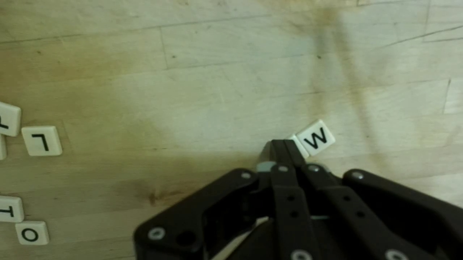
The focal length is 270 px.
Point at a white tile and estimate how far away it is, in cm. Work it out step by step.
Pixel: (41, 136)
Edge pixels: (24, 141), (59, 140)
Apparent size = √((59 - 24)² + (141 - 140)²) = 35 px
Real size ≈ 2.1 cm
Distance from the camera = focal length · real size / apparent size = 270 · 2.1 / 35 = 16.2 cm
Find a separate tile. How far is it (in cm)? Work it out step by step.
Pixel: (10, 111)
Edge pixels: (10, 104), (10, 135)
Apparent size = 135 - 104 = 31 px
Real size ≈ 1.9 cm
Distance from the camera = focal length · real size / apparent size = 270 · 1.9 / 31 = 16.5 cm
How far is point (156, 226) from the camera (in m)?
0.088
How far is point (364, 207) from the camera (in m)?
0.092
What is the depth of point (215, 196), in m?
0.104
